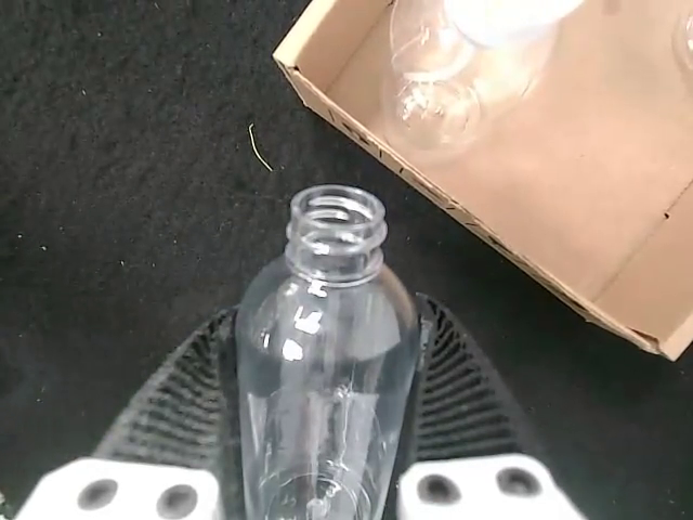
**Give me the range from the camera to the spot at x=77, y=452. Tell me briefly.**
In this image, the depth of the spot at x=77, y=452 is roughly 22.2 cm.

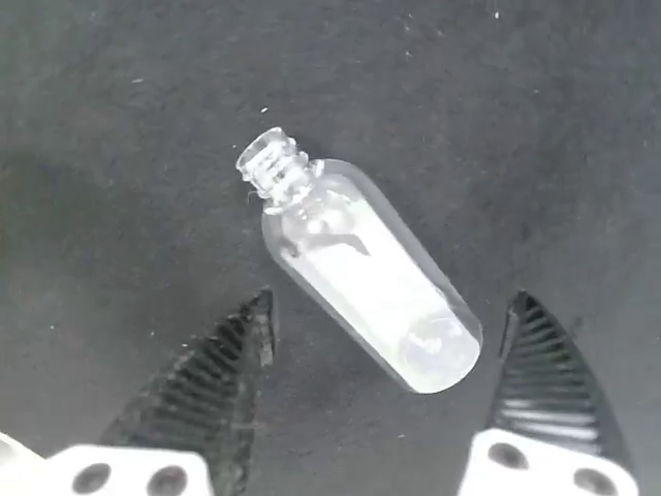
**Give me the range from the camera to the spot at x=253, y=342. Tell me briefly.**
In this image, the depth of the spot at x=253, y=342 is roughly 11.1 cm.

